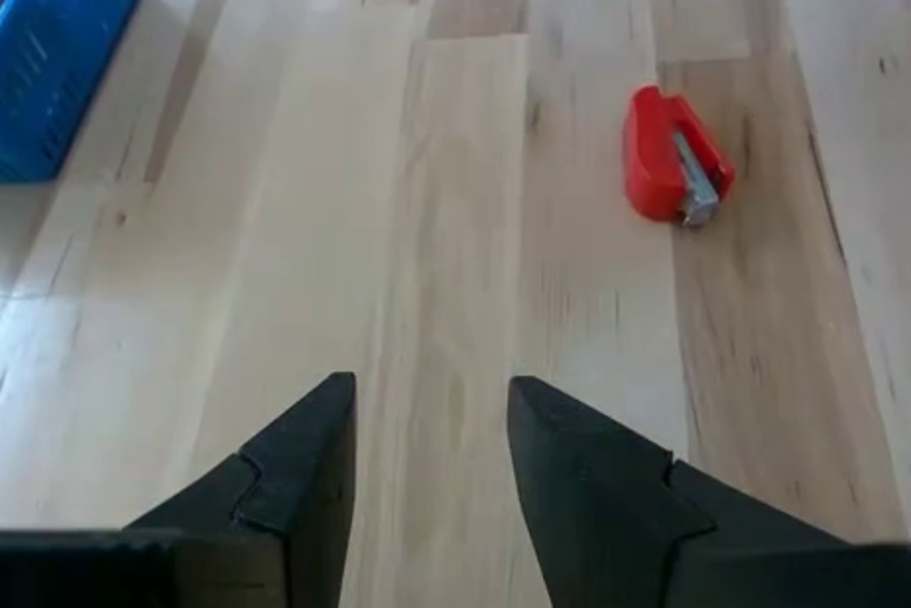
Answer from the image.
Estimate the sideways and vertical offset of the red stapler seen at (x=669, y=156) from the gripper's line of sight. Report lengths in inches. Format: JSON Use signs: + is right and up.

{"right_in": 3.0, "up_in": 1.3}

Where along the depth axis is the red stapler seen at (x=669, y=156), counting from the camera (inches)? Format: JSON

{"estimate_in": 7.3}

